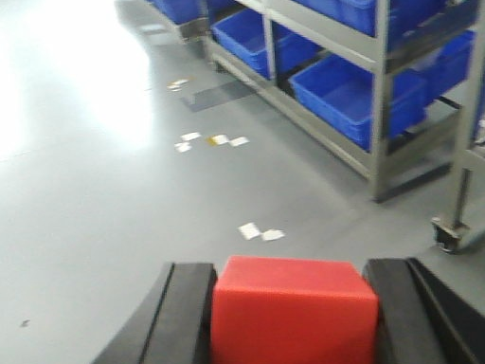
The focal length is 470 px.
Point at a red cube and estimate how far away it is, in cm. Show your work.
Location: (295, 319)
Edge pixels: (211, 332), (374, 332)
Size in pixels = 374 - 211 = 163 px
Actual size ≈ 3.2 cm
Distance from the camera = focal length × actual size / size in pixels = 470 × 3.2 / 163 = 9.2 cm
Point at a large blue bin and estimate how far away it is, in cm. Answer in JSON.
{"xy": [241, 33], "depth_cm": 227.0}
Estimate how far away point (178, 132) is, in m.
2.03
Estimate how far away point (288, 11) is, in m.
1.63
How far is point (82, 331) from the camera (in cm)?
126.7
